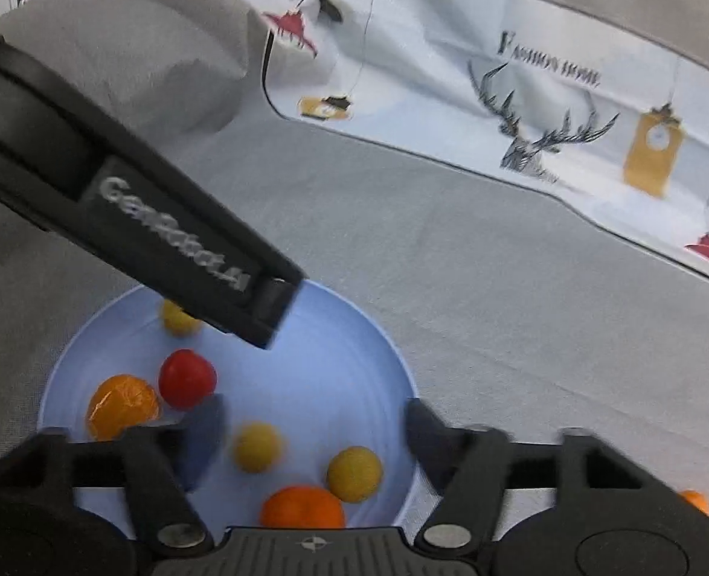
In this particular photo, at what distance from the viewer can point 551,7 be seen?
1.324 feet

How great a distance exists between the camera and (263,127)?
1.465 ft

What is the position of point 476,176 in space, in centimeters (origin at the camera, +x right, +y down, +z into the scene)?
(12.3, -11.1, 43.2)

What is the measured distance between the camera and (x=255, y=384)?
0.240 m

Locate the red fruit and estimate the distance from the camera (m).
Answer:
(187, 378), 0.217 m

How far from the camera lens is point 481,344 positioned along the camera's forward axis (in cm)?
29.2

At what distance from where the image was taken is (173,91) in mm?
327

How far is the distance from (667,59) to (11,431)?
0.677 m

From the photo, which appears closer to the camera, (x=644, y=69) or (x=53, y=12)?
(x=53, y=12)

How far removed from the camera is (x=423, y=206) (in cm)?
38.8

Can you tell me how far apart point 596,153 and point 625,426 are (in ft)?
1.148

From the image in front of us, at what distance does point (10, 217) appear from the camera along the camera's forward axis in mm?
234

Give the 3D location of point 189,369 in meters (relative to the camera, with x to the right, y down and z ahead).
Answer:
(-0.084, 0.042, 0.218)

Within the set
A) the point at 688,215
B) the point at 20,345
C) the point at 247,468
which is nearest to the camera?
the point at 247,468

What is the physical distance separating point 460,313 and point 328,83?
35.9 cm

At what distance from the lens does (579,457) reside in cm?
7.8

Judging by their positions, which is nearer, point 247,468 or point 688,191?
point 247,468

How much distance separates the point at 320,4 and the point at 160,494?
556 millimetres
